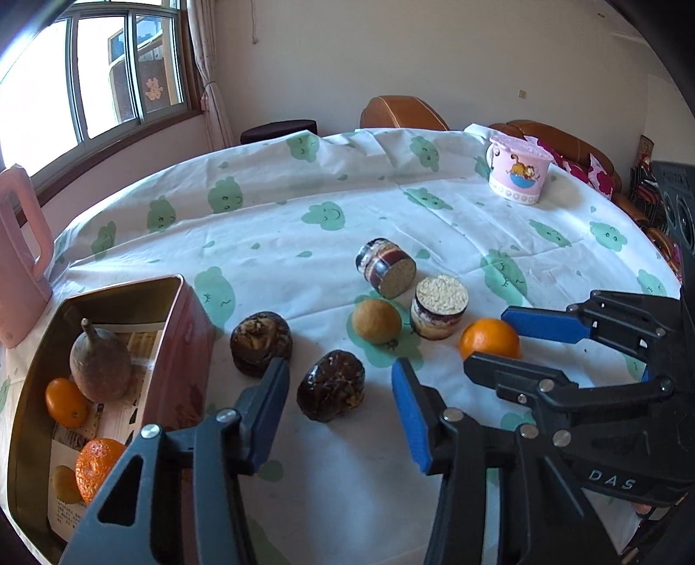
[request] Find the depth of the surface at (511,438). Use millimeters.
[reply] 61 millimeters.
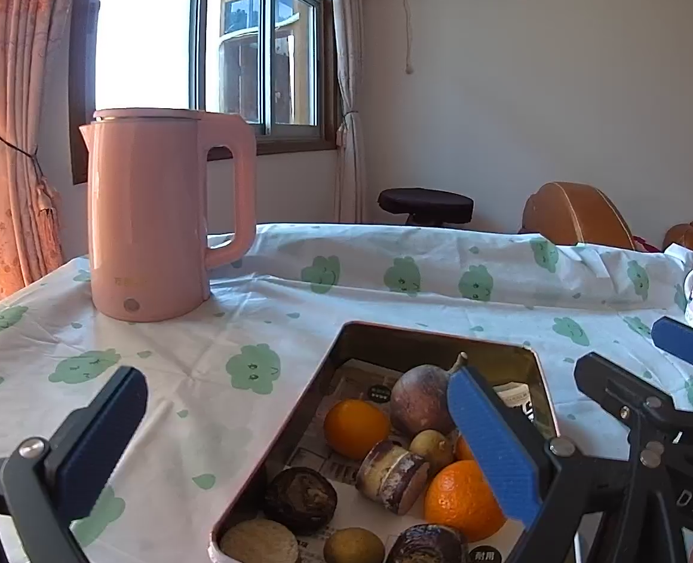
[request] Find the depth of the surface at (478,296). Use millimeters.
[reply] 429 millimeters.
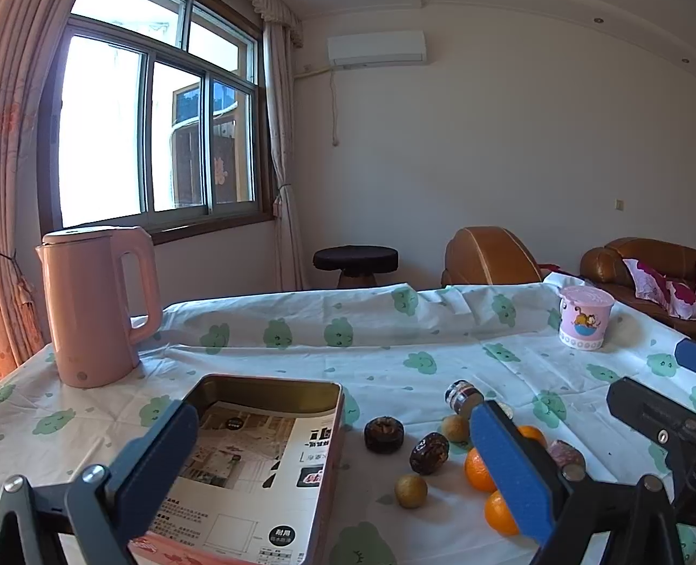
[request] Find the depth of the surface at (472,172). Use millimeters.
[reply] 2368 millimeters.
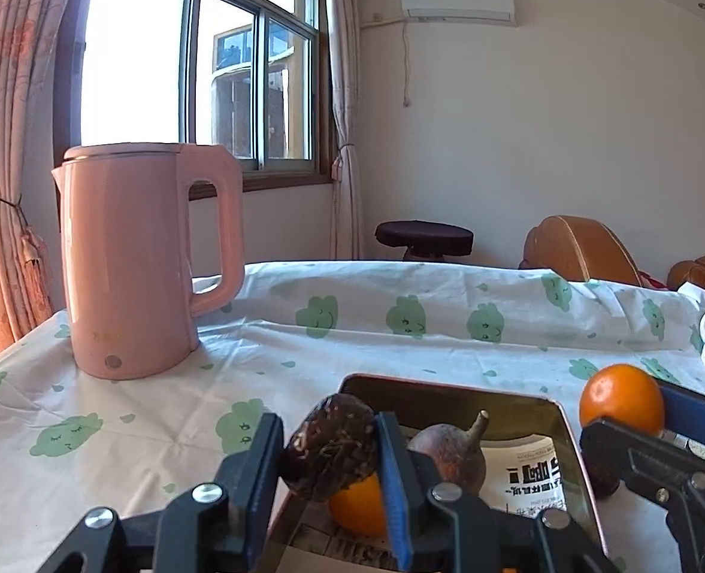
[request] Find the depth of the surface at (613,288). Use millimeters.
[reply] 432 millimeters.
